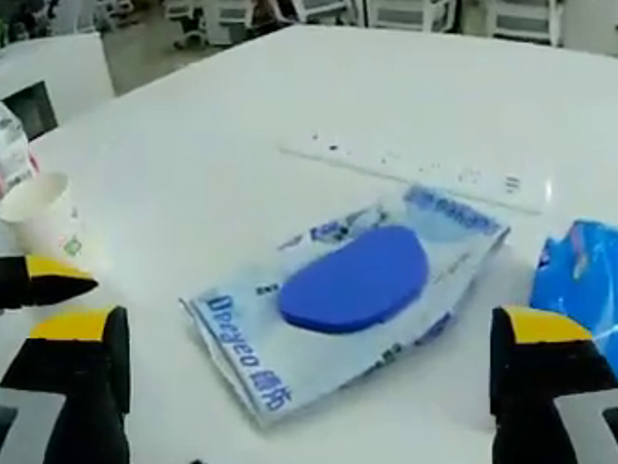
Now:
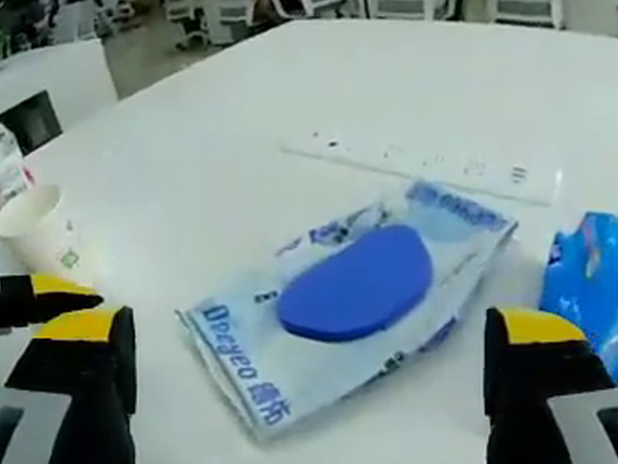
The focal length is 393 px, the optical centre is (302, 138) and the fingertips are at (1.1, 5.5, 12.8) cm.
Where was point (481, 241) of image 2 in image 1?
[474, 243]
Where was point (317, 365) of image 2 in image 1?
[317, 355]
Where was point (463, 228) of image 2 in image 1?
[458, 231]
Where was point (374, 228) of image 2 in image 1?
[372, 228]
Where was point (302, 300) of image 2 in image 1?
[302, 293]
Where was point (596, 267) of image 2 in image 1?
[583, 270]
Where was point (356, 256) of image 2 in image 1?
[354, 253]
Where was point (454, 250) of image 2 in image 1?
[449, 250]
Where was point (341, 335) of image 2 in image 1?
[341, 327]
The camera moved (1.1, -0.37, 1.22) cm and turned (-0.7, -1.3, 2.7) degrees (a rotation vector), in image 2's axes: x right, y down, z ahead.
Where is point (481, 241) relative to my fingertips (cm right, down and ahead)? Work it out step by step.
In image 1: (474, 243)
Lens distortion: large, but it mostly cancels out here
With the camera's turn undone = (474, 243) rotated by (0.7, 1.3, -2.7) degrees = (489, 230)
Disparity in y = 230 - 241 = -11 px
Pixels from centre = 230 - 138 = 92 px
Depth = (focal length * move down - pixels from centre * move ahead) / disparity = (393 * (-0.37) - 92 * 1.22) / (-11) = (-145.41 - 112.24) / (-11) = -257.65 / (-11) = 23.4 cm
Right of the camera: about 11.8 cm
Down from the camera: about 6.8 cm
Offset = (right, down, depth) - fingertips = (11.8, 6.8, 23.4) - (1.1, 5.5, 12.8) = (10.7, 1.3, 10.6) cm
Would the fingertips close on that exact spot? no
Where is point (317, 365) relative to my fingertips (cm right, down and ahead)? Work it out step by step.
In image 1: (317, 355)
Lens distortion: too large to triangulate
Depth: about 19.0 cm
Right of the camera: about 0.8 cm
Down from the camera: about 12.5 cm
Offset = (right, down, depth) - fingertips = (0.8, 12.5, 19.0) - (1.1, 5.5, 12.8) = (-0.3, 7.0, 6.2) cm
Would the fingertips close on that exact spot? no
